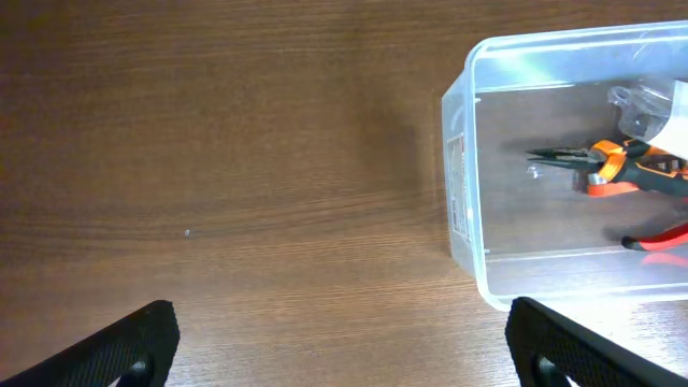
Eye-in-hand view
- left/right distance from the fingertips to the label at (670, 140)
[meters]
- With respect to the gripper tips, the lateral displacement of the label at (670, 140) is 0.267 m right.
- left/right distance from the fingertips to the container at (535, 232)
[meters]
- With respect to the gripper tips, the lateral displacement of the container at (535, 232) is 0.182 m right.
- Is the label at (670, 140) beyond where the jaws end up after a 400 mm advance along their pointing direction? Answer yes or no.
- No.
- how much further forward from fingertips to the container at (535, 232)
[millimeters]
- Along the tool axis, the container at (535, 232) sits beyond the tool tip by 211 mm.
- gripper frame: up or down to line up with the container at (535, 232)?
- In the gripper's own frame, pointing straight at the container at (535, 232) requires the gripper to move down.
